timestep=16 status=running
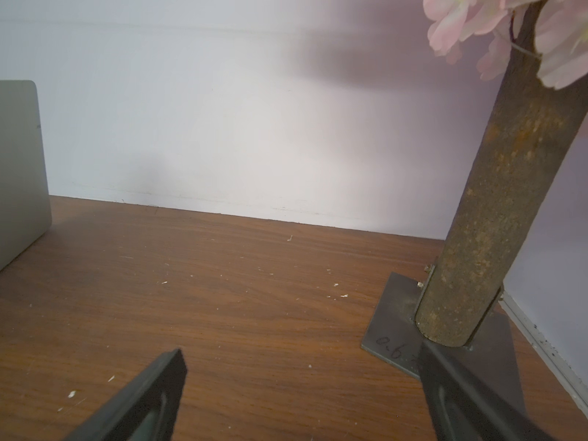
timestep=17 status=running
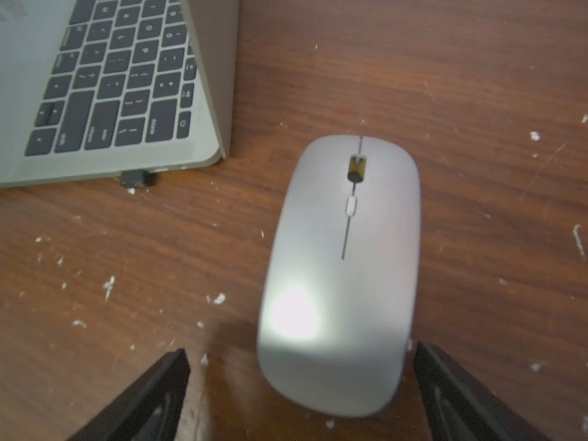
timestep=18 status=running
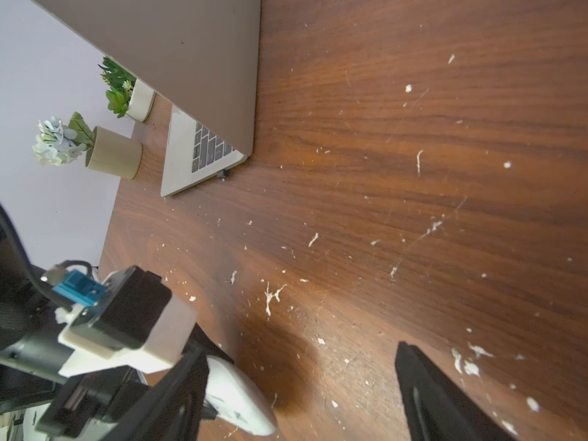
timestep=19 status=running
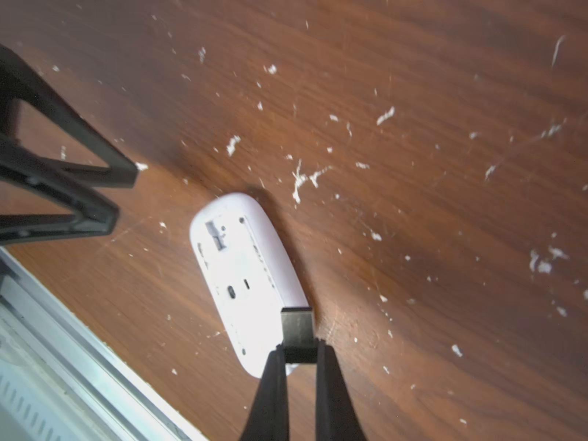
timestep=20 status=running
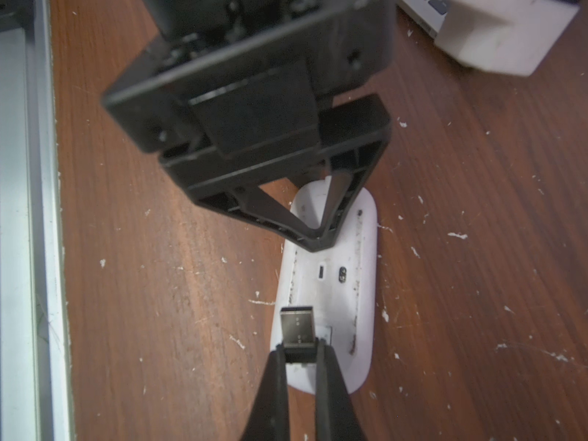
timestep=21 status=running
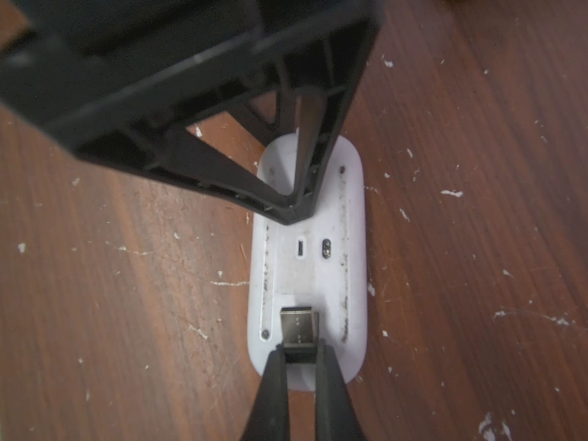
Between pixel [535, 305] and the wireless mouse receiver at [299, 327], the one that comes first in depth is the wireless mouse receiver at [299, 327].
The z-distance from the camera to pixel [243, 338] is 13.0 cm.
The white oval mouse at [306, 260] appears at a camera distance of 11.2 cm.
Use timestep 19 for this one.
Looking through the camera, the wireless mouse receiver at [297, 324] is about 9.5 cm away.
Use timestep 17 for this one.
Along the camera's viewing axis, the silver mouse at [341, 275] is 9.1 cm out.
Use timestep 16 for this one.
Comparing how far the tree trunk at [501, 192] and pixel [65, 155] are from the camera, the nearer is the tree trunk at [501, 192].
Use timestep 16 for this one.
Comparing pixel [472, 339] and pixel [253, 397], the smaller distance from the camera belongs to pixel [253, 397].
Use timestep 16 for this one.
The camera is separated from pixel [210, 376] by 23.4 cm.
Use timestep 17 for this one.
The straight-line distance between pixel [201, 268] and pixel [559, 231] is 16.4 cm.
